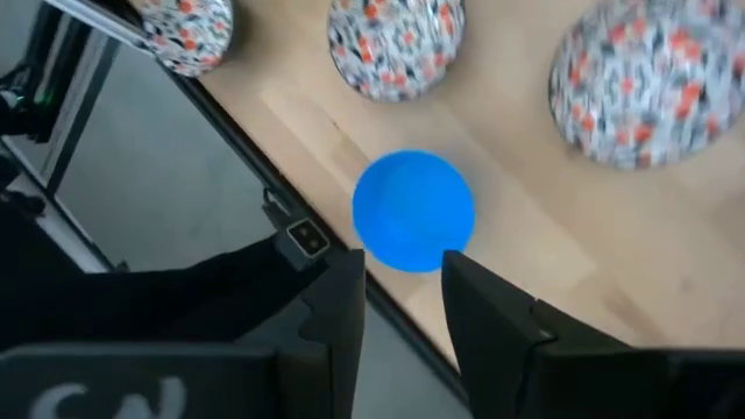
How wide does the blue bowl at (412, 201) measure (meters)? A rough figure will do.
Around 0.13 m

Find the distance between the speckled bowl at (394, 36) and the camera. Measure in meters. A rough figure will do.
Around 0.37 m

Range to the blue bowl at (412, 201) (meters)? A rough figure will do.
Around 0.40 m

